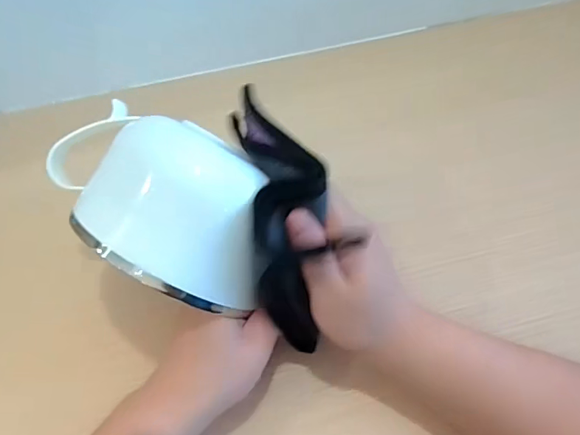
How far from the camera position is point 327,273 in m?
0.300

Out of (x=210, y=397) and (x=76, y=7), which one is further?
(x=76, y=7)

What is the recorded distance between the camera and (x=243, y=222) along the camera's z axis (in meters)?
0.286

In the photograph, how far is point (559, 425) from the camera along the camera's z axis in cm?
30.9

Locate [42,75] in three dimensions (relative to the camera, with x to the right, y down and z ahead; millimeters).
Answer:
(-373, -214, 698)

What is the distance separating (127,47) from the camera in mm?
790

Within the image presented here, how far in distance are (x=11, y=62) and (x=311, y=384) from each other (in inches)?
24.01

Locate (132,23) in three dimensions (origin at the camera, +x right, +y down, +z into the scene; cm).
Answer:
(-26.5, -32.8, 78.2)

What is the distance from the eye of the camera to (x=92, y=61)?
0.755 meters

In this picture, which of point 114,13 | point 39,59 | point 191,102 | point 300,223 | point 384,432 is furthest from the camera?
point 114,13

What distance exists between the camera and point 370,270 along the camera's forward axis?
0.297 meters

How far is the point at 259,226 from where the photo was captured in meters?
0.289

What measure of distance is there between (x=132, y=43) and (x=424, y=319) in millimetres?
700

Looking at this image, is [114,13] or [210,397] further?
[114,13]

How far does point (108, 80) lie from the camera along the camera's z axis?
0.785 m

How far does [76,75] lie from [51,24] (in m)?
0.081

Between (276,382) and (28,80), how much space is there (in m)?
0.587

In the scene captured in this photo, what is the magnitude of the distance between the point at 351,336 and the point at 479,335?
0.314 ft

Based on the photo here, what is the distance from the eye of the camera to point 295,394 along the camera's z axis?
1.242 feet

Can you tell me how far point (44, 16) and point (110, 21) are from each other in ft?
0.351

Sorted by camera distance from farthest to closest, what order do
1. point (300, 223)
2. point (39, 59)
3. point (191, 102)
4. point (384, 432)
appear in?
point (39, 59), point (191, 102), point (384, 432), point (300, 223)

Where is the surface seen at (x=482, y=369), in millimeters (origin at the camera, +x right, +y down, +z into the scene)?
(132, 104, 318)
